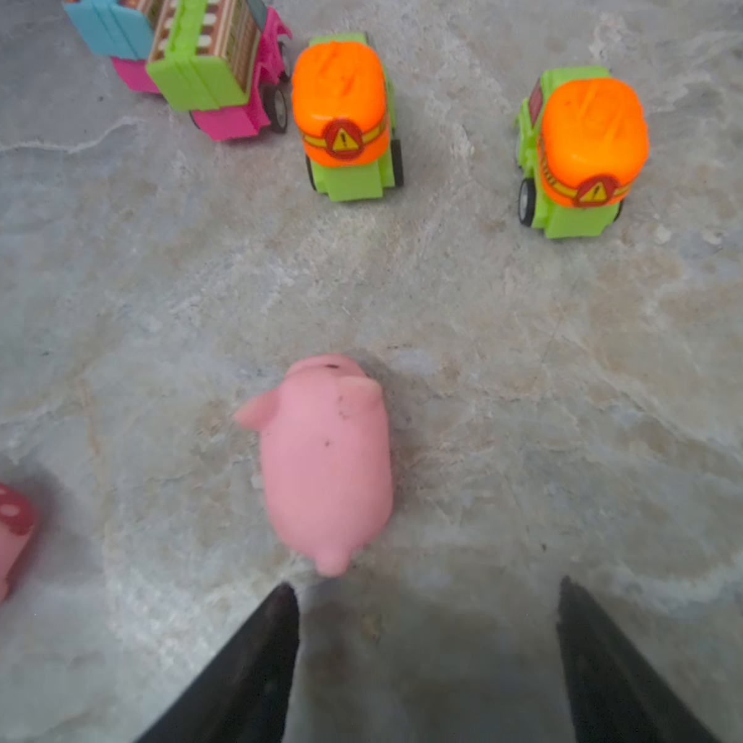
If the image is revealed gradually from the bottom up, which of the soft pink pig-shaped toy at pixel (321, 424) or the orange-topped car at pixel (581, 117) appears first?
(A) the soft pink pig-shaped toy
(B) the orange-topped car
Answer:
A
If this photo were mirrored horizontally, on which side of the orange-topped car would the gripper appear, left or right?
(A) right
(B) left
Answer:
A
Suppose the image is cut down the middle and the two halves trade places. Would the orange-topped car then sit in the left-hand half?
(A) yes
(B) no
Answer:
A
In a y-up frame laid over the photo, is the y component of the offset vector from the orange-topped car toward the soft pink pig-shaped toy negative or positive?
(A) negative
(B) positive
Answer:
A
